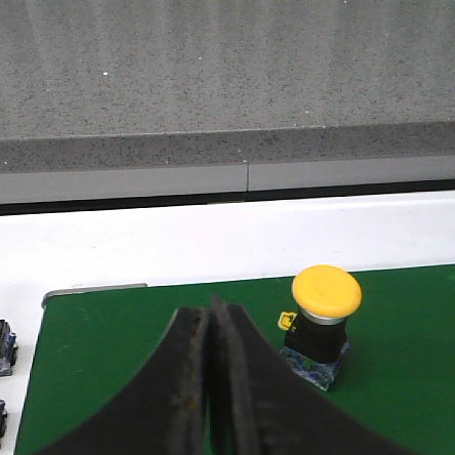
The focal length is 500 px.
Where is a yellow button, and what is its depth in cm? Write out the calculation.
Pixel: (326, 291)
Endpoints: (292, 291), (361, 291)
Apparent span = 361 - 292 = 69 px
True span ≈ 3.9 cm
Distance from the camera = focal length · true span / apparent span = 500 · 3.9 / 69 = 28.3 cm
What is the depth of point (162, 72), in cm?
62.1
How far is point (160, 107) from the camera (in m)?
0.55
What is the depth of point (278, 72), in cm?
61.5
